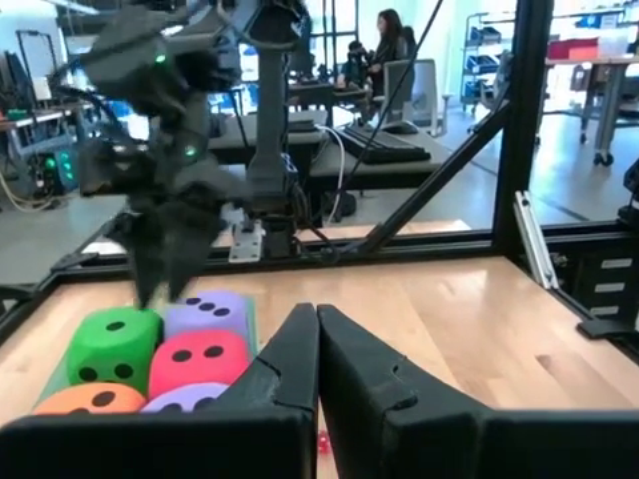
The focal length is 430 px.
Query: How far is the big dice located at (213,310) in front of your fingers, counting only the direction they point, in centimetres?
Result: 29.0 centimetres
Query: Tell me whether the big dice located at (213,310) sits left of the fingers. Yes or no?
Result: Yes
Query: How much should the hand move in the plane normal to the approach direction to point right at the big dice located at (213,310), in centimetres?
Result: Left by 7.3 centimetres, down by 15.6 centimetres
